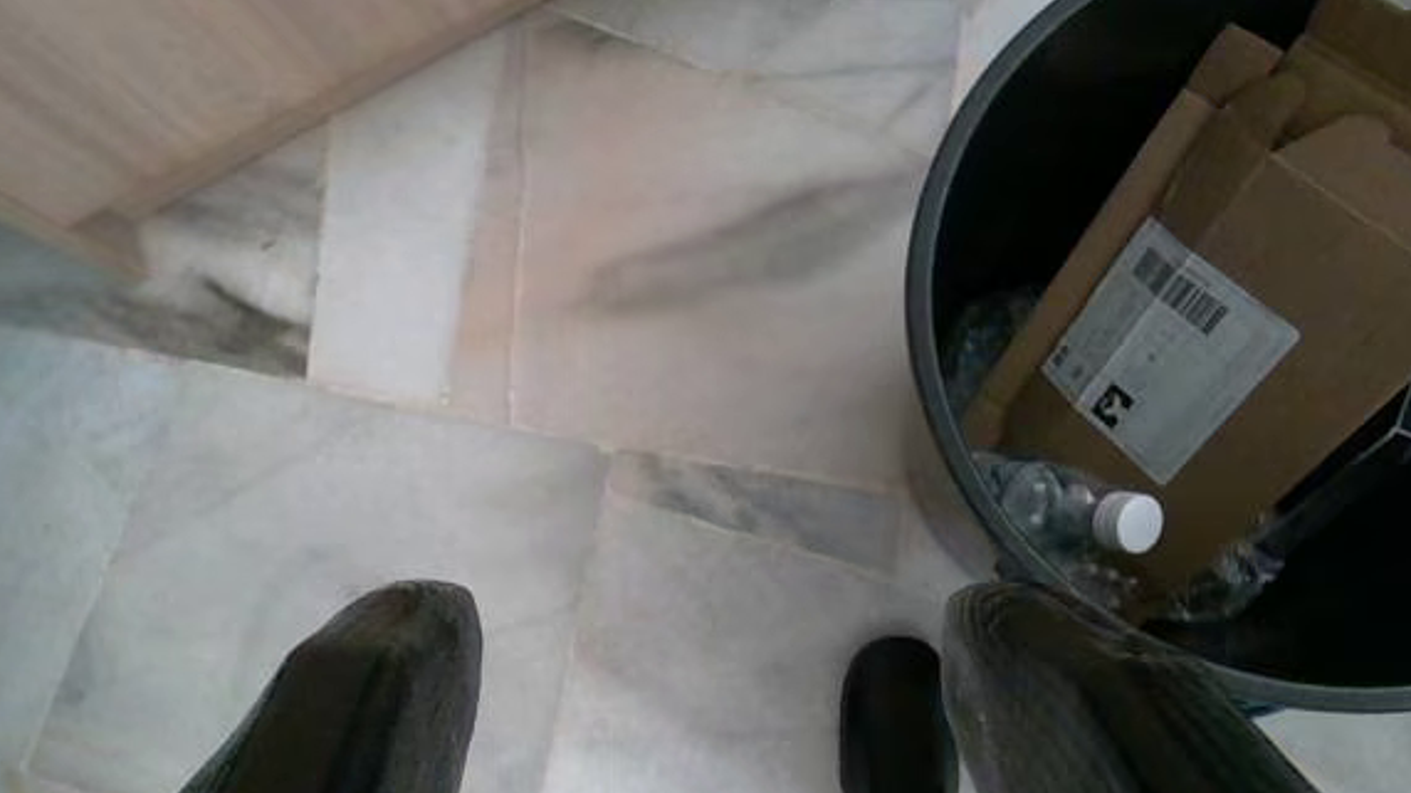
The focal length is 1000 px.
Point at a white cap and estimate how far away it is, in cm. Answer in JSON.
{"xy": [1130, 520], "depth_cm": 49.0}
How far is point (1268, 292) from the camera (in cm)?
43.3
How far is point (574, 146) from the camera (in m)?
0.725
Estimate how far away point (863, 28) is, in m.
0.703
